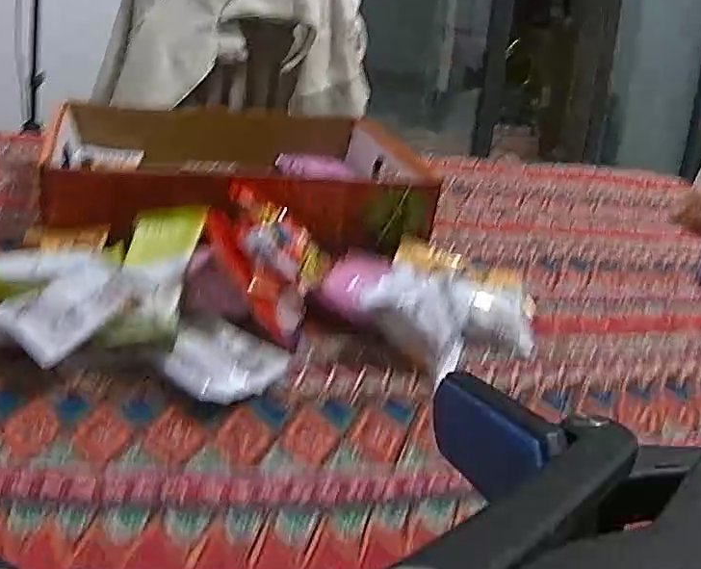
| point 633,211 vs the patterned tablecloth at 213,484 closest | the patterned tablecloth at 213,484 |
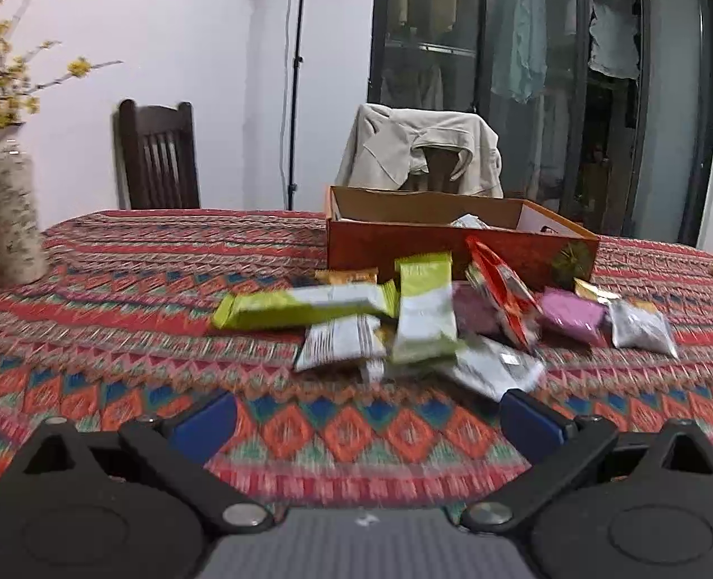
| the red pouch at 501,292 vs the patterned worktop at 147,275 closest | the red pouch |
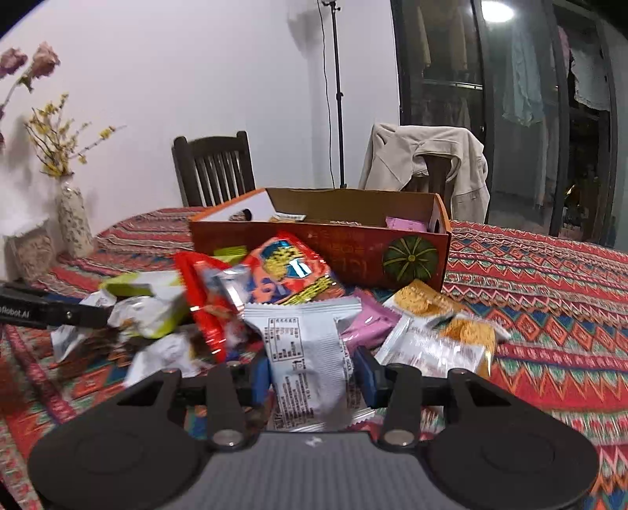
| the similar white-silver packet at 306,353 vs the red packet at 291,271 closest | the similar white-silver packet |
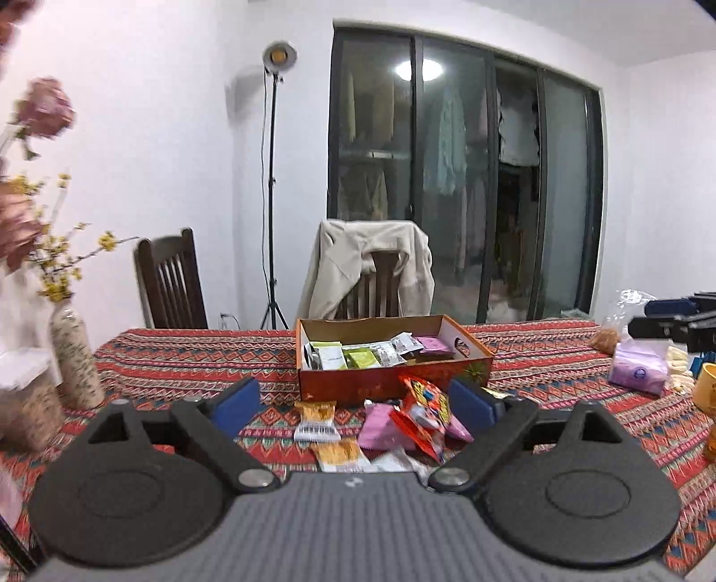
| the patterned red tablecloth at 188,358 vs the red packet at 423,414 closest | the red packet |
